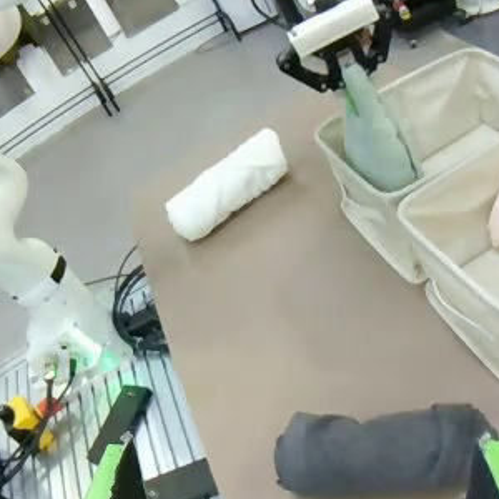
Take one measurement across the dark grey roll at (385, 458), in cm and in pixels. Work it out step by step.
Real span ≈ 7.1 cm
Endpoints: (383, 416), (388, 492)
Span in the image = √((388 − 383)² + (492 − 416)²) = 76 px
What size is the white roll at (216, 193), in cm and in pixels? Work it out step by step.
Real span ≈ 21.6 cm
Endpoints: (173, 227), (280, 146)
Span in the image = √((280 − 173)² + (227 − 146)²) = 134 px
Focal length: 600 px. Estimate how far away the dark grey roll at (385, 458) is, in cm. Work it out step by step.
Depth = focal length × real span / span in the image = 600 × 7.1 / 76 = 56.1 cm
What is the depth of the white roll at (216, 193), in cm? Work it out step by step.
Depth = focal length × real span / span in the image = 600 × 21.6 / 134 = 96.7 cm
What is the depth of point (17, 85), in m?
3.988
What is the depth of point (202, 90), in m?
3.654
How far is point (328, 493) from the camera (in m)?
0.550
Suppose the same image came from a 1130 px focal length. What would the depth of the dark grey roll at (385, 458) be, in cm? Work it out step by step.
Depth = focal length × real span / span in the image = 1130 × 7.1 / 76 = 105.6 cm
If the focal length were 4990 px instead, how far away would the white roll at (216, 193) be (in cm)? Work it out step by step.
Depth = focal length × real span / span in the image = 4990 × 21.6 / 134 = 804.4 cm
